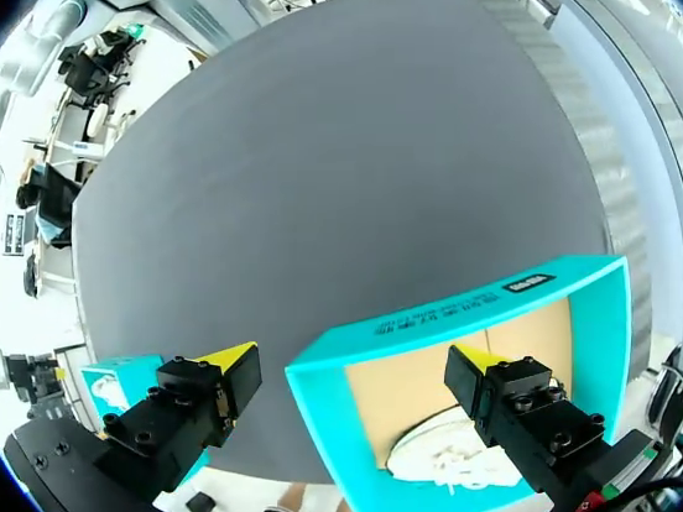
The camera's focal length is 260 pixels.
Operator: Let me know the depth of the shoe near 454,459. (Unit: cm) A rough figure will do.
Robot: 24
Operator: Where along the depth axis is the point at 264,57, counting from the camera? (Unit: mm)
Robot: 404
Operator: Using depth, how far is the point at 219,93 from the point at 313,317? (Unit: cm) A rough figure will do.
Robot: 48
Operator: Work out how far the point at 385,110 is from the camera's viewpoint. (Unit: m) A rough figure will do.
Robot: 0.35
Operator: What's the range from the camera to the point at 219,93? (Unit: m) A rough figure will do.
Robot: 0.43
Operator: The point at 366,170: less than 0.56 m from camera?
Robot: yes
